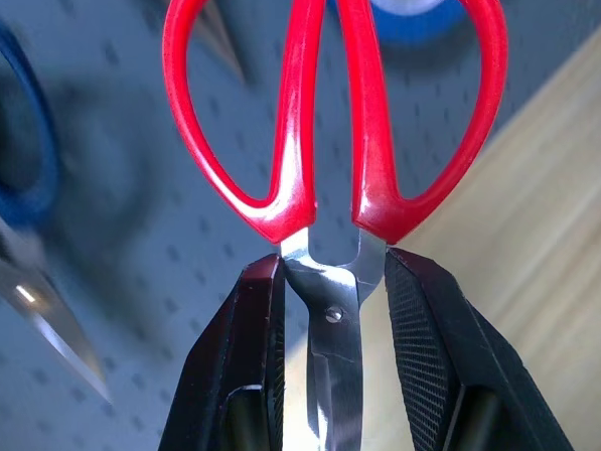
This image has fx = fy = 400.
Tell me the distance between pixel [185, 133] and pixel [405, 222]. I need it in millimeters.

approximately 57 mm

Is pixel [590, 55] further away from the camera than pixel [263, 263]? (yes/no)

yes

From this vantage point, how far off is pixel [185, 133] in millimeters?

approximately 96 mm

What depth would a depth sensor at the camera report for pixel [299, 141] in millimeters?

approximately 90 mm

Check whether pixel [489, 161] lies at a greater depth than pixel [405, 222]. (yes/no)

yes

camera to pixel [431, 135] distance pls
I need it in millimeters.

approximately 314 mm

